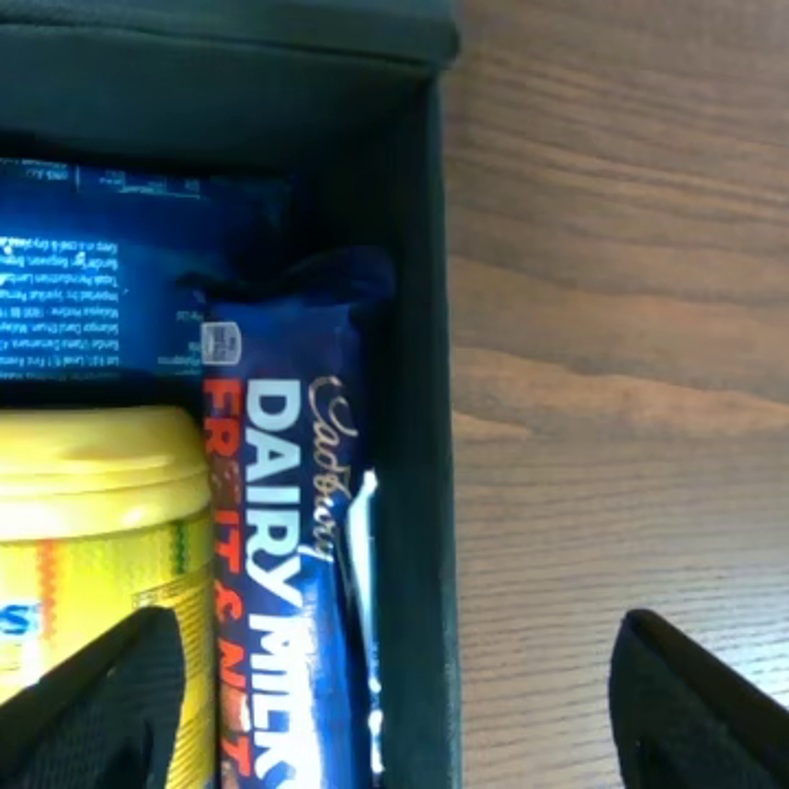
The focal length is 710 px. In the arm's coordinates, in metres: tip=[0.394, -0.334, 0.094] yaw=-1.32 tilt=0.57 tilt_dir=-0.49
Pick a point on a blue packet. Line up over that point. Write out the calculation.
Blue packet: at (286, 340)
Going straight down, the gripper lands at: (298, 565)
Error right in the image ≈ -0.002 m
Error up in the image ≈ 0.042 m
Image right, in the arm's axes = (cos(yaw), sin(yaw)) = (cos(-1.32), sin(-1.32)) = (0.248, -0.969)
Image up, in the arm's axes = (-sin(yaw), cos(yaw)) = (0.969, 0.248)
Move = error right × image right + error up × image up = -0.002 × (0.248, -0.969) + 0.042 × (0.969, 0.248) = (0.040, 0.012) m
New position = tip + move = (0.394, -0.334) + (0.040, 0.012) = (0.434, -0.322) m
Distance to move = √(0.040² + 0.012²) = 0.042 m
Lined up already (within 0.02 m)? 0.042 ≥ 0.02, so no
